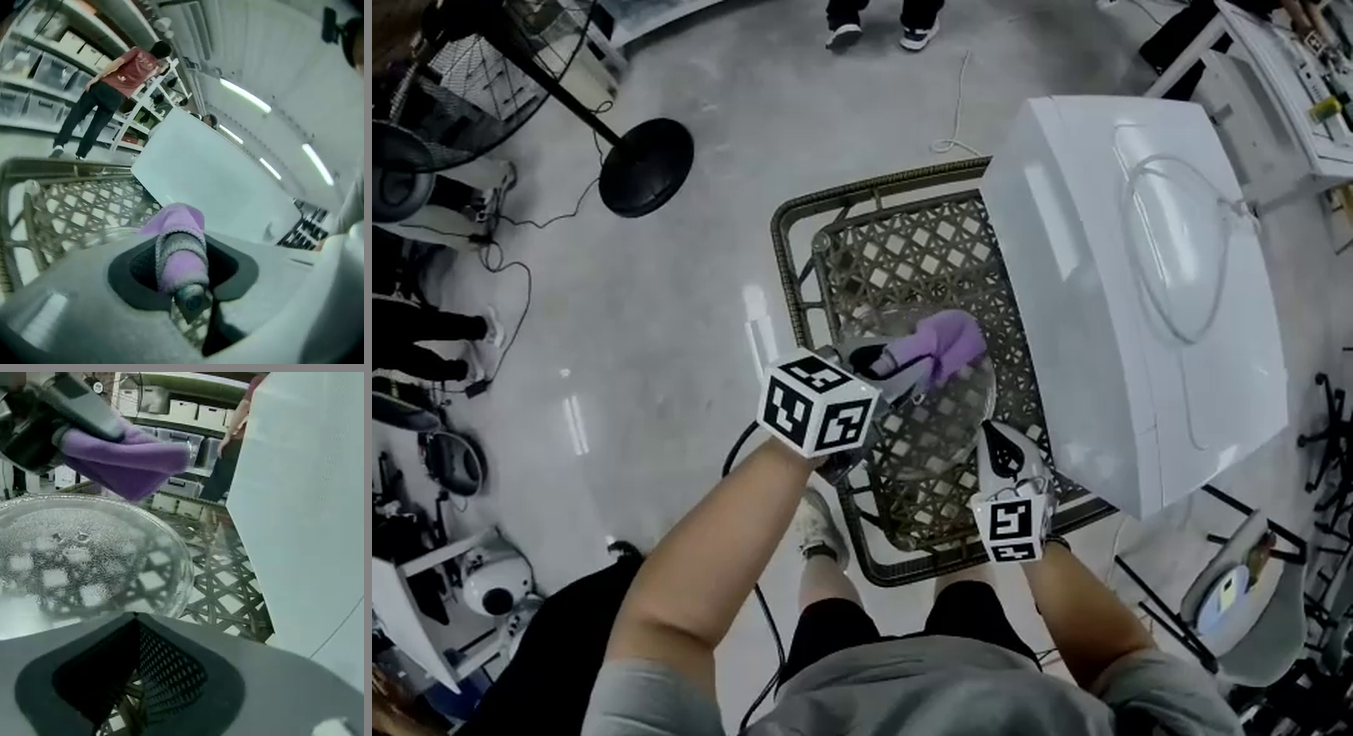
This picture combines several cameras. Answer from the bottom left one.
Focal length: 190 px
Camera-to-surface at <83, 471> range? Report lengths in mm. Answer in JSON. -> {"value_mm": 159}
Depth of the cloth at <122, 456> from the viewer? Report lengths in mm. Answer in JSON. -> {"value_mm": 139}
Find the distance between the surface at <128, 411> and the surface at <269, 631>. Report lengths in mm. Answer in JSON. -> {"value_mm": 1919}
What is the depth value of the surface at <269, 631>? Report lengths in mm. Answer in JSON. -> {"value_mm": 171}
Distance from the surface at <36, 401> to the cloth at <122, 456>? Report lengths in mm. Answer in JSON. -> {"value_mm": 97}
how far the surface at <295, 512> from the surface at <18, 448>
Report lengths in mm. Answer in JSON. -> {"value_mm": 252}
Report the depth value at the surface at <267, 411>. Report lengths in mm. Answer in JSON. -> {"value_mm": 219}
